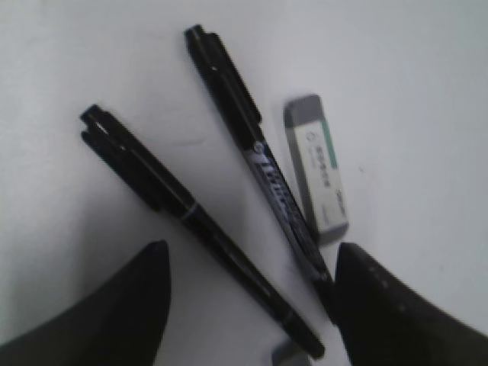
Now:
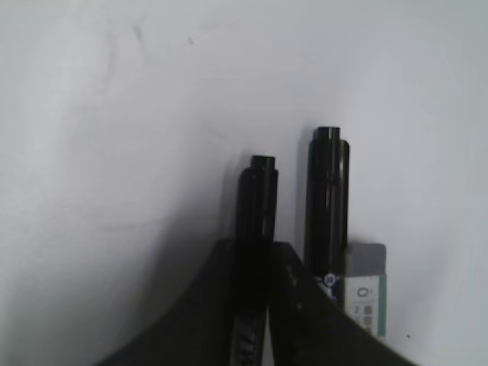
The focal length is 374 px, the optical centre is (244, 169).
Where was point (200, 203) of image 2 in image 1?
[160, 98]
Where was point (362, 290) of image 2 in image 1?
[310, 135]
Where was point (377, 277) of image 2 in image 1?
[318, 122]
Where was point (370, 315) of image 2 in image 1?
[321, 153]
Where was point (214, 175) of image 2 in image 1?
[164, 72]
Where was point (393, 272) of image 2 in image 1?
[334, 120]
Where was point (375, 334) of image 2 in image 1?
[329, 167]
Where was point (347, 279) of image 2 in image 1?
[296, 129]
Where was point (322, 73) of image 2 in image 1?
out of view
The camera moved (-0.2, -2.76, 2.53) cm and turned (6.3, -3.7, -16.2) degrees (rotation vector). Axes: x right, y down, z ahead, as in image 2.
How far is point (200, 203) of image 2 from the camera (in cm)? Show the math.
Match in image 1: (160, 98)
Lens distortion: small
Without the rotation = (160, 98) rotated by (-6.3, 3.7, 16.2) degrees = (203, 123)
Parallax in y = 123 − 203 = -80 px
Pixels from centre = 123 − 169 = -46 px
Depth = (focal length × move down − pixels from centre × move ahead) ÷ parallax = (374 × (-2.76) − (-46) × 2.53) ÷ (-80) = (-1032.24 − (-116.38)) ÷ (-80) = -915.86 ÷ (-80) = 11.4 cm
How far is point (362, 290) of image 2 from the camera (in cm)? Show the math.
Match in image 1: (310, 135)
Lens distortion: small
Without the rotation = (310, 135) rotated by (-6.3, 3.7, 16.2) degrees = (336, 199)
Parallax in y = 199 − 290 = -91 px
Pixels from centre = 199 − 169 = 30 px
Depth = (focal length × move down − pixels from centre × move ahead) ÷ parallax = (374 × (-2.76) − 30 × 2.53) ÷ (-91) = (-1032.24 − 75.9) ÷ (-91) = -1108.14 ÷ (-91) = 12.2 cm
